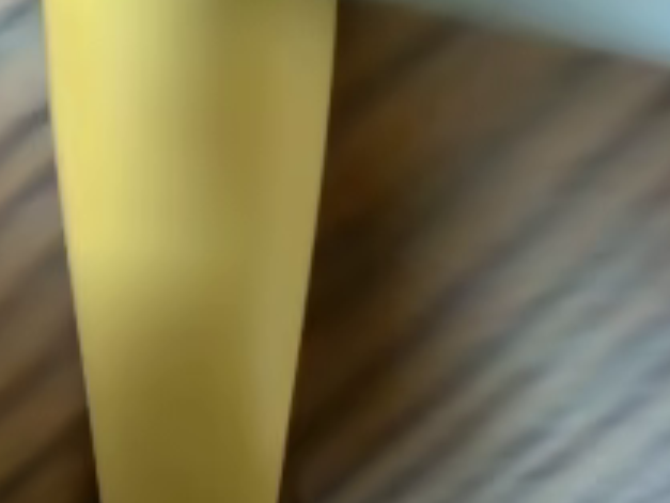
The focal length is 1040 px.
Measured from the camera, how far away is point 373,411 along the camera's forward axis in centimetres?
9.5

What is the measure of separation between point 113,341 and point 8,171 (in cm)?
1.7

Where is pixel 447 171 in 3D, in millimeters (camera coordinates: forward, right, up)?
(88, 9, 7)

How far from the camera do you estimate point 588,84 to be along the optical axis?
87mm

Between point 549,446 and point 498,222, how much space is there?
0.072 feet

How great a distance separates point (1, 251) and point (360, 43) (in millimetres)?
35

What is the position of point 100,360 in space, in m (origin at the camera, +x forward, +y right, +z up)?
(0.086, -0.020, -0.009)

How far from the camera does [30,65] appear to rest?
0.271ft

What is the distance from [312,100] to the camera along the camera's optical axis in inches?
3.22

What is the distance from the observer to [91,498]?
97 millimetres

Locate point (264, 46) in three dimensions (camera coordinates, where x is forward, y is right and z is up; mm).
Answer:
(78, -5, 15)

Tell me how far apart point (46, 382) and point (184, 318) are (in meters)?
0.018

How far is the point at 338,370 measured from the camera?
0.307 feet

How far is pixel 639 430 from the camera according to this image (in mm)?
98

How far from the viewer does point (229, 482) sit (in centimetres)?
8.9

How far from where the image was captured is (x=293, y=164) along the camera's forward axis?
0.270 feet

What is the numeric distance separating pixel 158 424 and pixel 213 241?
1.7 centimetres
